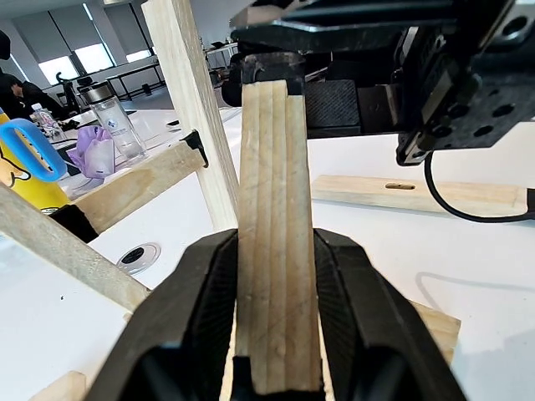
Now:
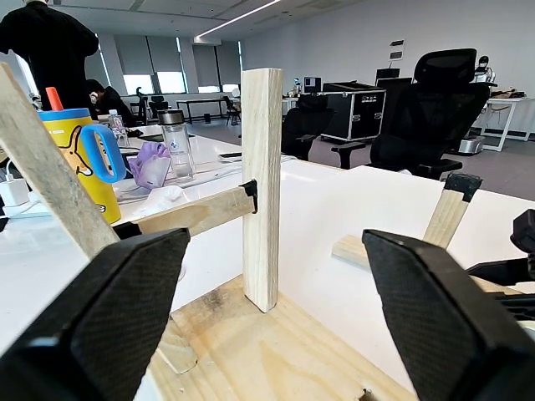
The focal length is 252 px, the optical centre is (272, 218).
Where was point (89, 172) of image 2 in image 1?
[26, 175]
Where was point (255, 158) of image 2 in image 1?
[187, 104]
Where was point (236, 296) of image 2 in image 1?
hidden
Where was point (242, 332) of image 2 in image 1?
hidden
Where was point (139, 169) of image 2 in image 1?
[82, 159]
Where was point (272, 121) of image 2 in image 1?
[192, 55]
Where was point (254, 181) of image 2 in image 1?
[195, 132]
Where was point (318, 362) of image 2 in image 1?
hidden
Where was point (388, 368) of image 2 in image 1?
hidden
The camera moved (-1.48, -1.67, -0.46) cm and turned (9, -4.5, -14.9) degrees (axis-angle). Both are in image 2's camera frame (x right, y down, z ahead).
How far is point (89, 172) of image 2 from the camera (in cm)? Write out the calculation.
Same point in image 1: (26, 175)
Lens distortion: small
Corrected for the turn = (26, 175) rotated by (-9, 4.5, 14.9) degrees = (81, 163)
Parallax in y = 163 - 172 = -9 px, too small to triangulate
Depth ≈ 45.7 cm
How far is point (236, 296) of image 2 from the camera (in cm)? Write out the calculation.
Same point in image 1: hidden, so can't triangulate
Depth ≈ 26.7 cm
